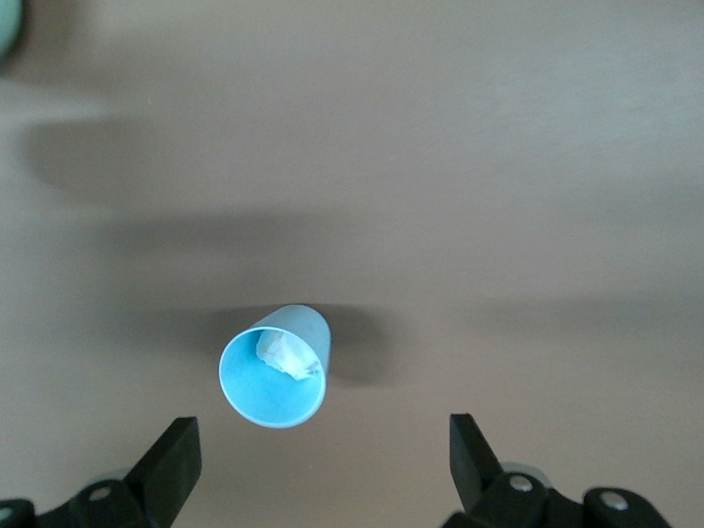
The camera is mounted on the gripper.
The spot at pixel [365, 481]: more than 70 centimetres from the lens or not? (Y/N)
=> N.
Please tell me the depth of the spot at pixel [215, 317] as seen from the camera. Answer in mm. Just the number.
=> 382
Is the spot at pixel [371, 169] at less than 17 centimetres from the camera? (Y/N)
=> N.
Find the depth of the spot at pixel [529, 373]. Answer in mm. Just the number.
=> 357
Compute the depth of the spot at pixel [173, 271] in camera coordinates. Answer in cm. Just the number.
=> 37.8
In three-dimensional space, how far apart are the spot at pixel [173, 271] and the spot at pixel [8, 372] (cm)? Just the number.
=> 22.0
